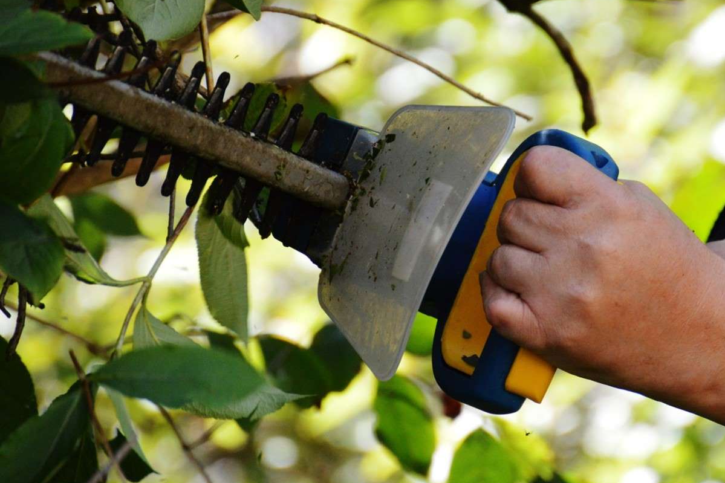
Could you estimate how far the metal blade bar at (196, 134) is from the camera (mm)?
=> Approx. 653 mm
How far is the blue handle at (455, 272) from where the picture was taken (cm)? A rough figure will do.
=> Approx. 73 cm
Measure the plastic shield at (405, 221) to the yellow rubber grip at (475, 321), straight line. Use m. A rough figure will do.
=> Approx. 0.08 m
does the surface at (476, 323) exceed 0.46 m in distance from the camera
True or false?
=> True
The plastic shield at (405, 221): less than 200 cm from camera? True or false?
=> True
